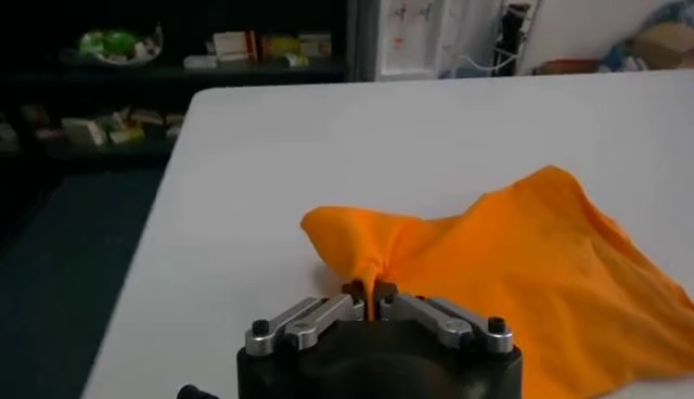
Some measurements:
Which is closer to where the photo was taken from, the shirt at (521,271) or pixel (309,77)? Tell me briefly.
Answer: The shirt at (521,271), I think.
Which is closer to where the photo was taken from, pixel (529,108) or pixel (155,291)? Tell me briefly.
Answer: Pixel (155,291), I think.
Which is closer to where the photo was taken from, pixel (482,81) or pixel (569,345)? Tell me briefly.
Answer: Pixel (569,345), I think.
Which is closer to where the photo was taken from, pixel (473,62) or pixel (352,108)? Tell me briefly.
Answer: Pixel (352,108), I think.
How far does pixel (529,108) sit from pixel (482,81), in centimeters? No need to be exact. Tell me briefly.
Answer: Straight line: 11 centimeters.
